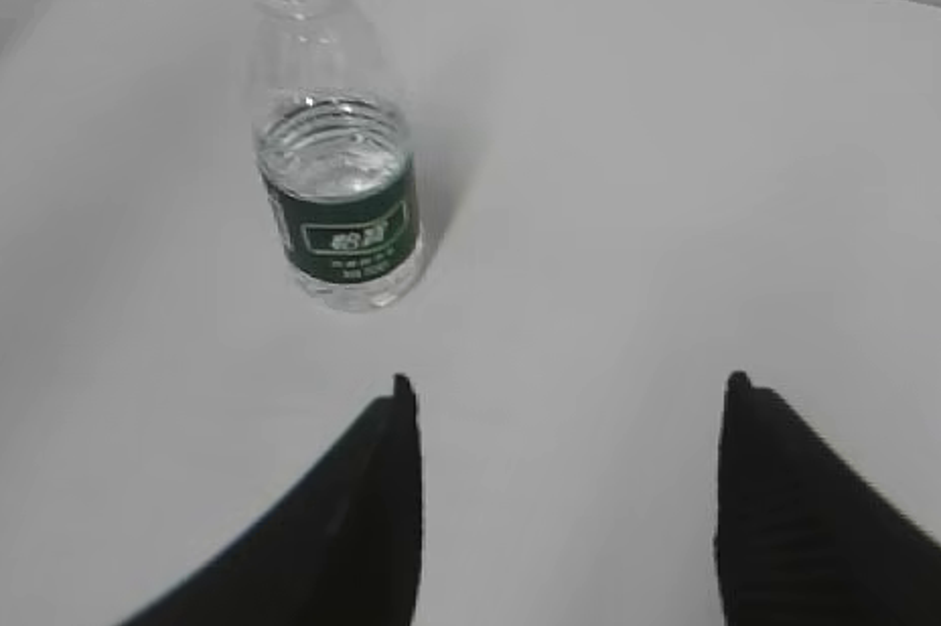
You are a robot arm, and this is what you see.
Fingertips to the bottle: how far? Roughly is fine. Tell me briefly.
roughly 11 in
